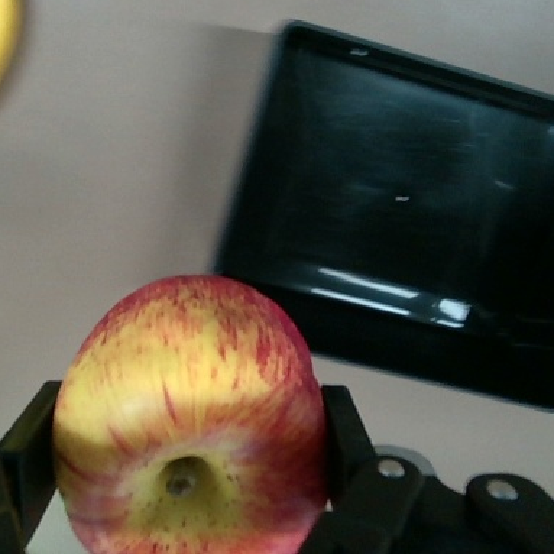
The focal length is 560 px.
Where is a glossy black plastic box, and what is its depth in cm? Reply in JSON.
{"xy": [449, 222], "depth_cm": 51.7}
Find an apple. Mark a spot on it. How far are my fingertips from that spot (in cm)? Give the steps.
Where the fingertips would meet: at (195, 425), depth: about 16.4 cm
Apple: at (188, 420), depth: about 12.5 cm
Ahead = object depth - fingertip depth = 12.5 - 16.4 = -3.9 cm
Right of the fingertips: about 0.1 cm
Down from the fingertips: about -1.6 cm
Straight-line distance = sqrt(ahead^2 + right^2 + down^2) = sqrt((-3.9)^2 + 0.1^2 + (-1.6)^2) = 4.2 cm
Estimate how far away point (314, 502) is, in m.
0.134
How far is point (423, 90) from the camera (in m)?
0.481
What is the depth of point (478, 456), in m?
0.597
